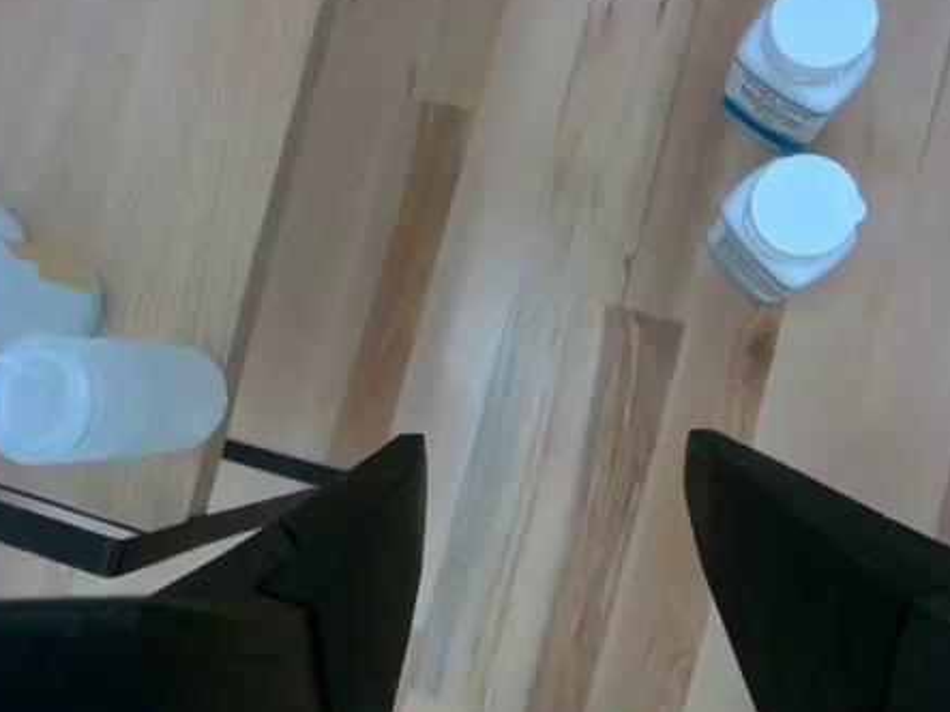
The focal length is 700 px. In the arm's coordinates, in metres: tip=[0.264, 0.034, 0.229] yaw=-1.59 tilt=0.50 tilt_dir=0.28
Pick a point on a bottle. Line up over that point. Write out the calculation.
Bottle: pixel (807, 50)
Spot straight below the gripper: (589, 442)
Gap right in the picture ≈ 0.088 m
Gap up in the picture ≈ 0.151 m
Picture right, in the arm's axes = (cos(yaw), sin(yaw)) = (cos(-1.59), sin(-1.59)) = (-0.019, -1.000)
Picture up, in the arm's axes = (-sin(yaw), cos(yaw)) = (1.000, -0.019)
Move = gap right · picture right + gap up · picture up = 0.088 · (-0.019, -1.000) + 0.151 · (1.000, -0.019) = (0.149, -0.091) m
New position = tip + move = (0.264, 0.034) + (0.149, -0.091) = (0.413, -0.057) m
Length of the move = √(0.149² + (-0.091)²) = 0.175 m
Lined up before the move (within 0.02 m)? 0.175 ≥ 0.02, so no
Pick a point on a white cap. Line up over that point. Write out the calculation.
White cap: pixel (807, 198)
Spot straight below the gripper: (589, 442)
Gap right in the picture ≈ 0.085 m
Gap up in the picture ≈ 0.093 m
Picture right, in the arm's axes = (cos(yaw), sin(yaw)) = (cos(-1.59), sin(-1.59)) = (-0.019, -1.000)
Picture up, in the arm's axes = (-sin(yaw), cos(yaw)) = (1.000, -0.019)
Move = gap right · picture right + gap up · picture up = 0.085 · (-0.019, -1.000) + 0.093 · (1.000, -0.019) = (0.091, -0.087) m
New position = tip + move = (0.264, 0.034) + (0.091, -0.087) = (0.355, -0.053) m
Length of the move = √(0.091² + (-0.087)²) = 0.126 m
Lined up before the move (within 0.02 m)? 0.126 ≥ 0.02, so no
